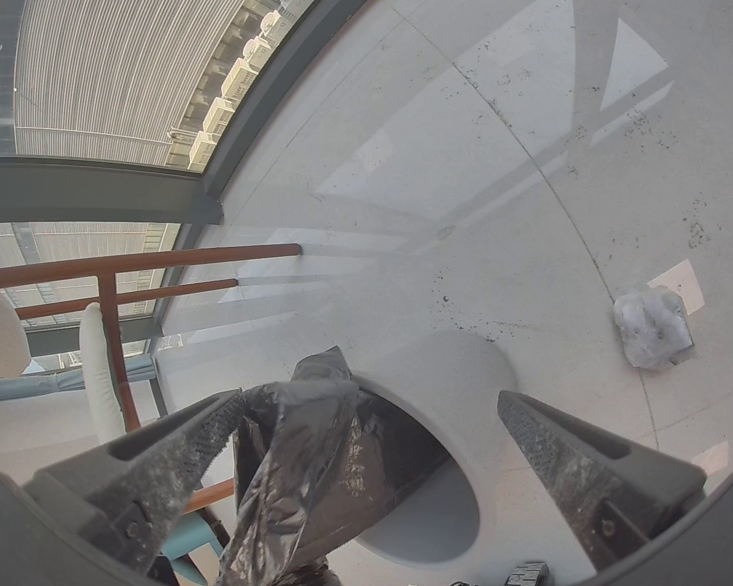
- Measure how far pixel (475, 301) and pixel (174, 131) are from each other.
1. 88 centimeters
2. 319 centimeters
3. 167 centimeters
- 1. 88 centimeters
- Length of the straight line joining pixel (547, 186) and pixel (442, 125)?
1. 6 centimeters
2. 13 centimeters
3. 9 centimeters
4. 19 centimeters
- 4. 19 centimeters
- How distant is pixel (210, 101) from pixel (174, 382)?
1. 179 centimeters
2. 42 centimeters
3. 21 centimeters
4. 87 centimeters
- 1. 179 centimeters
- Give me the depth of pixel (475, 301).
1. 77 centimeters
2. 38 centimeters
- 2. 38 centimeters
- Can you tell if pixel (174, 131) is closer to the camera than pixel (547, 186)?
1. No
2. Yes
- 1. No
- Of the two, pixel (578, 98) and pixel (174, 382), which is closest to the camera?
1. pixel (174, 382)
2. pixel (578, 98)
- 2. pixel (578, 98)
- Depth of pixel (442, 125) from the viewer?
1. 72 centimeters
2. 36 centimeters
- 2. 36 centimeters
